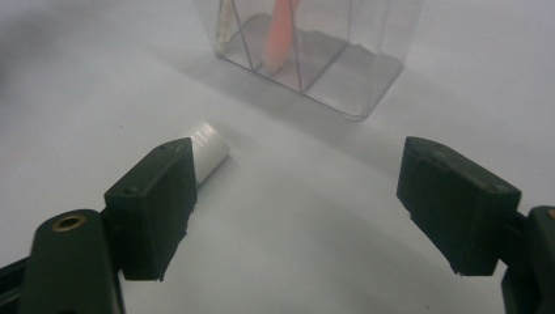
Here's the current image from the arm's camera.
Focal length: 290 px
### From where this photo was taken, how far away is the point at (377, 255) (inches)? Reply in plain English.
From where the picture was taken, the point at (377, 255) is about 5.0 in away.

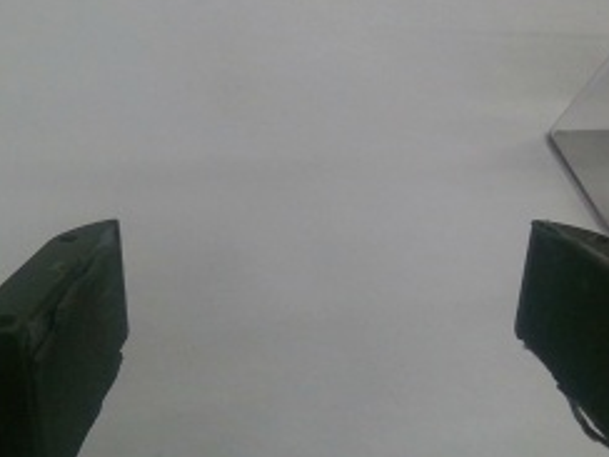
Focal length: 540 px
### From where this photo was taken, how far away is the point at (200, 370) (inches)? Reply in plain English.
From where the picture was taken, the point at (200, 370) is about 5.9 in away.

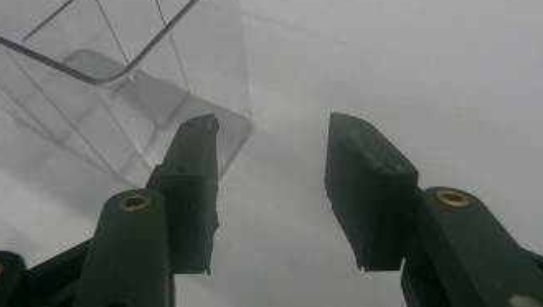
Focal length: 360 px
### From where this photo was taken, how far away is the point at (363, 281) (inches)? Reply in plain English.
From where the picture was taken, the point at (363, 281) is about 5.6 in away.

